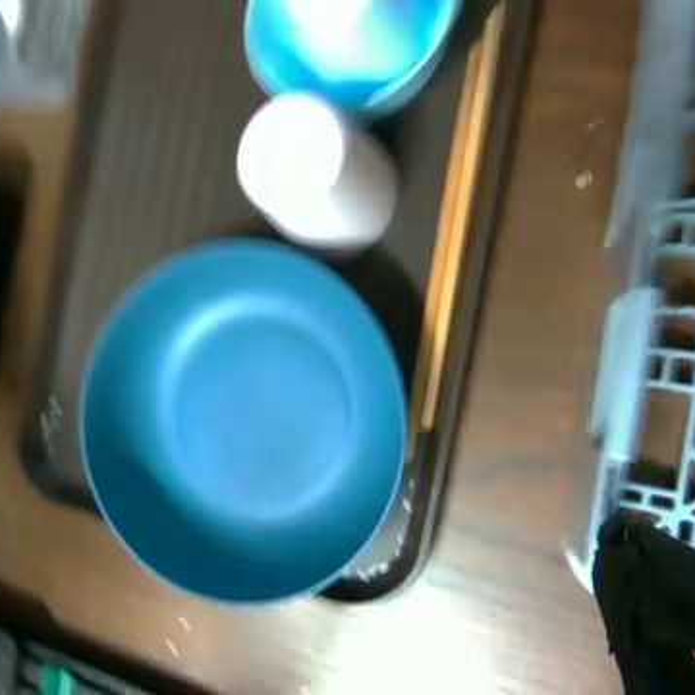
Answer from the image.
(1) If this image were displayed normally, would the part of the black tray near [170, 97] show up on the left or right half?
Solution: left
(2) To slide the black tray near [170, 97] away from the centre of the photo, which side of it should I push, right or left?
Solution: right
